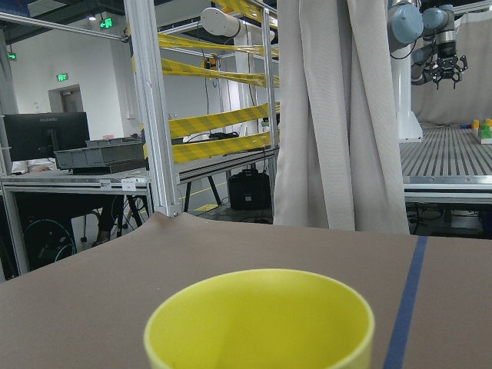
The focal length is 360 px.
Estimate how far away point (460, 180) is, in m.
0.945
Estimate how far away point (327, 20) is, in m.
0.937
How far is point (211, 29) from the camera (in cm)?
218.7
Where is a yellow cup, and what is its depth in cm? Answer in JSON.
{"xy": [257, 318], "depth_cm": 16.1}
